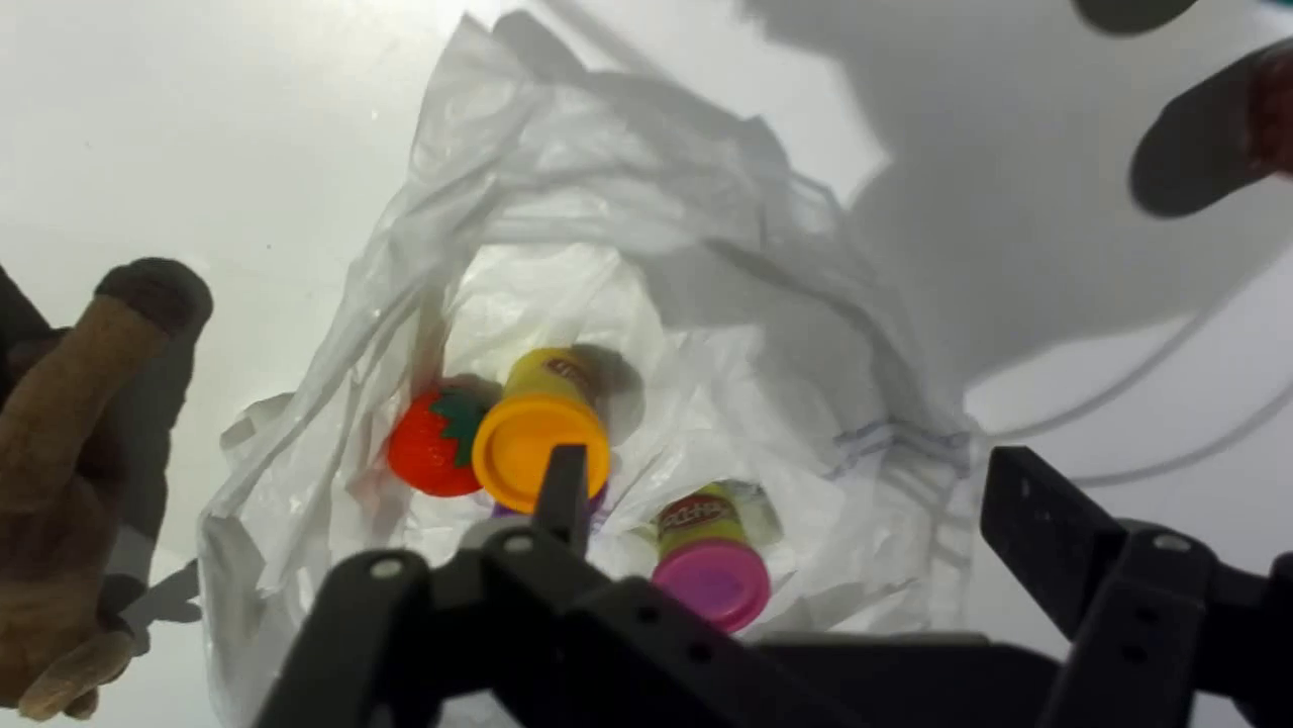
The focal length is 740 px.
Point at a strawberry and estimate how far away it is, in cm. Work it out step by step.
Pixel: (428, 448)
Opposite edges: (432, 495), (439, 388)
Apparent size = √((439 − 432)² + (495 − 388)²) = 107 px
Physical size ≈ 4.3 cm
Distance = focal length × physical size ÷ apparent size = 740 × 4.3 ÷ 107 = 29.7 cm
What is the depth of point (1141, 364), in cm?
33.0
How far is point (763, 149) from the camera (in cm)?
27.6
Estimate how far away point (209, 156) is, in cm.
26.9
